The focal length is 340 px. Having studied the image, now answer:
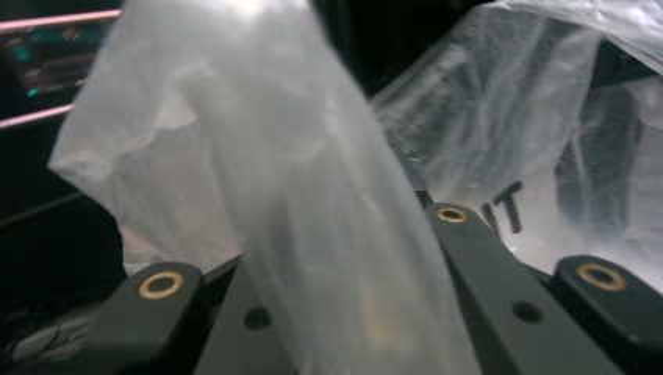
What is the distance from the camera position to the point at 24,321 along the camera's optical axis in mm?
1446

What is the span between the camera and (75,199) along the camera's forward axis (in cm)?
80.2

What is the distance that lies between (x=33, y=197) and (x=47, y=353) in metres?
0.62

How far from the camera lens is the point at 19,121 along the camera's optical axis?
3.624 ft

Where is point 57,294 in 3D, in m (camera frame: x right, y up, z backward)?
(-1.186, -0.466, -1.456)

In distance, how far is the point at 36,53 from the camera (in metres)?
1.08

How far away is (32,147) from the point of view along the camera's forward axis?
1.24 meters

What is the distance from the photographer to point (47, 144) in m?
1.25

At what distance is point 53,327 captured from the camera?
1.43 meters

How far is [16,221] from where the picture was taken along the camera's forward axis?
73.9cm

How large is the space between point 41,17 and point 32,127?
380 mm

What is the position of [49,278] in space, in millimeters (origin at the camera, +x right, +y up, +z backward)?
(-1187, -387, -1417)

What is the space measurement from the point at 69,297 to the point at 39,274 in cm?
16.1

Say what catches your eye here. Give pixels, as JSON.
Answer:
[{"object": "bag film", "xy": [258, 157]}]

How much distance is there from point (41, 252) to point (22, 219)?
81.4cm
